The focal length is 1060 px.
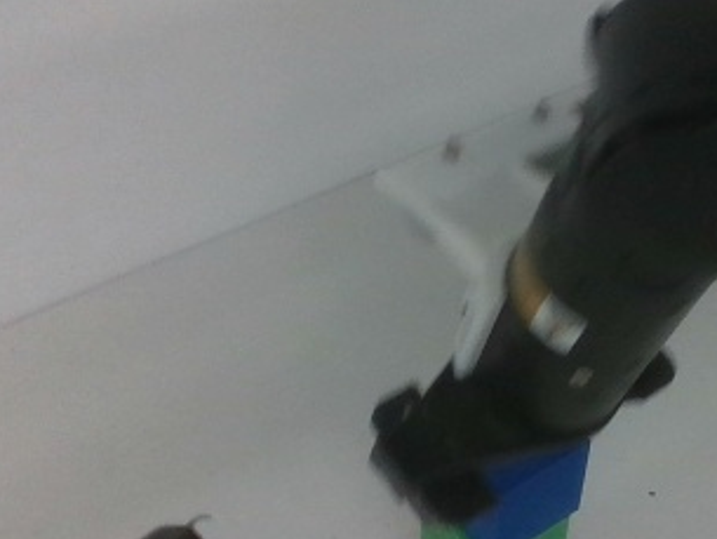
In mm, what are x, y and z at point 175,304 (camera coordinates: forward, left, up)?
(730, 120, -24)

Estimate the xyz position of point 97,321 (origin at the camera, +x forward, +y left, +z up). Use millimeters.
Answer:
(725, 167, -34)

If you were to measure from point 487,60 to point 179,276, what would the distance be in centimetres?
28.7

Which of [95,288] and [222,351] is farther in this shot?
[95,288]

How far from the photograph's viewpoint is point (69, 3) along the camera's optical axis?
0.627 meters

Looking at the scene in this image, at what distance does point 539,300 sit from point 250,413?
377mm

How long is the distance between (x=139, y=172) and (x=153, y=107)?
47 mm

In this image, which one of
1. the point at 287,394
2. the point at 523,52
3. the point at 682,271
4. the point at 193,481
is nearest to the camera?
the point at 682,271

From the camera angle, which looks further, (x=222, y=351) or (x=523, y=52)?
(x=523, y=52)

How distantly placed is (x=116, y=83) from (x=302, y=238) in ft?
0.546

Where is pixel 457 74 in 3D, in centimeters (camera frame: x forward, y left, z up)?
(81.7, -7.5, 14.9)

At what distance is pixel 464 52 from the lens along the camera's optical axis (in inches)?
31.85

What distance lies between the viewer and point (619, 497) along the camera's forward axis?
0.584 m

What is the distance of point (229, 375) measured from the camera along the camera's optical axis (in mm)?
680

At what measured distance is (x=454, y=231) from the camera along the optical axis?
35.9 cm

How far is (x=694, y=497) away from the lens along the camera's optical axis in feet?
1.898

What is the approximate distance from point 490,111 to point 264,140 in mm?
204

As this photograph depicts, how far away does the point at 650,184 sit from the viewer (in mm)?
246

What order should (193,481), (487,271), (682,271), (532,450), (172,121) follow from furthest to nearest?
(172,121) → (193,481) → (532,450) → (487,271) → (682,271)

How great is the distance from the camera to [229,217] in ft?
2.554

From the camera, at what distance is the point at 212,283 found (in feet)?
2.435

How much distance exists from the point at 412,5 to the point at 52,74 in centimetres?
24.8

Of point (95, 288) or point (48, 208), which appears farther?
point (95, 288)
